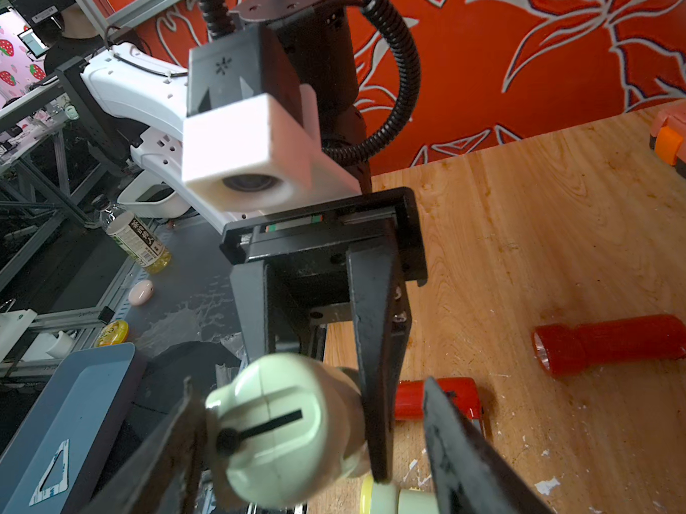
1. Figure out whether the red flashlight seen at (646,338) lies left or right of the hand. Return JSON.
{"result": "right"}
2. Find the distance between the red flashlight seen at (646,338) and the camera. [inches] Return JSON.
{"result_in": 12.5}
